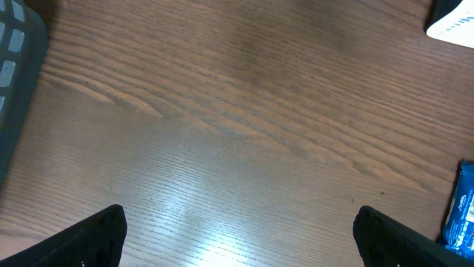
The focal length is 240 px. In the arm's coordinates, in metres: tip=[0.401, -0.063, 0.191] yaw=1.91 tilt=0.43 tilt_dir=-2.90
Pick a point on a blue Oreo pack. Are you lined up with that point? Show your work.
Blue Oreo pack: pixel (458, 231)
Where the gripper would land: (230, 156)
Offset right in the picture ≈ 0.278 m
Offset up in the picture ≈ -0.086 m
Picture right, in the arm's axes = (cos(yaw), sin(yaw)) = (cos(1.91), sin(1.91)) = (-0.333, 0.943)
Picture up, in the arm's axes = (-sin(yaw), cos(yaw)) = (-0.943, -0.333)
Move = offset right · picture right + offset up · picture up = 0.278 · (-0.333, 0.943) + (-0.086) · (-0.943, -0.333) = (-0.011, 0.291) m
New position = tip + move = (0.401, -0.063) + (-0.011, 0.291) = (0.390, 0.228) m
Length of the move = √((-0.011)² + 0.291²) = 0.291 m
Lined up (within 0.02 m)? 0.291 ≥ 0.02, so no
